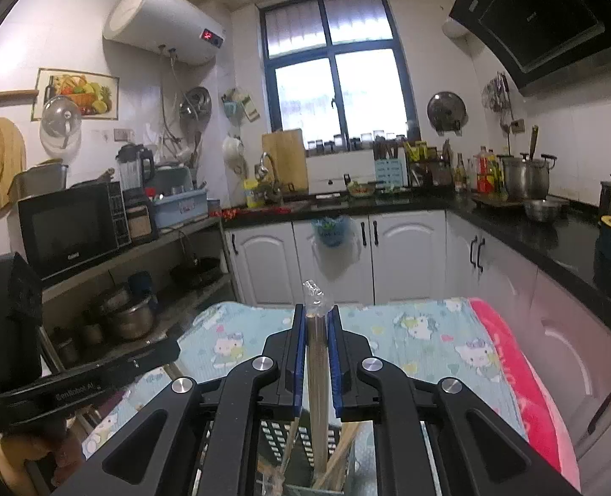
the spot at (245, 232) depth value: 1.49 meters.
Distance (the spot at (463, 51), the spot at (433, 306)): 1.96 meters.
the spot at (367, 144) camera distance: 1.75 meters.
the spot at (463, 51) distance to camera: 1.25 meters.
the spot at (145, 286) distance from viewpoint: 1.05 meters.
